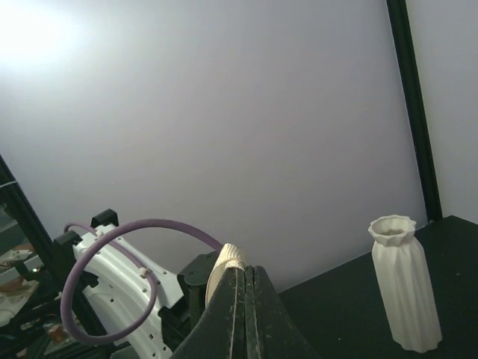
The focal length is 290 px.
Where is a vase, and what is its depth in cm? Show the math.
Position in the image: (399, 258)
Endpoints: (380, 289), (429, 278)
Apparent span = sqrt((429 - 380)^2 + (289 - 278)^2) = 50 px
Physical span ≈ 7.9 cm
Distance = focal length * physical span / apparent span = 290 * 7.9 / 50 = 45.8 cm
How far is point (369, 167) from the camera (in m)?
0.82
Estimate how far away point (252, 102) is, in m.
0.73
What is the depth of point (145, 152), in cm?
70.9
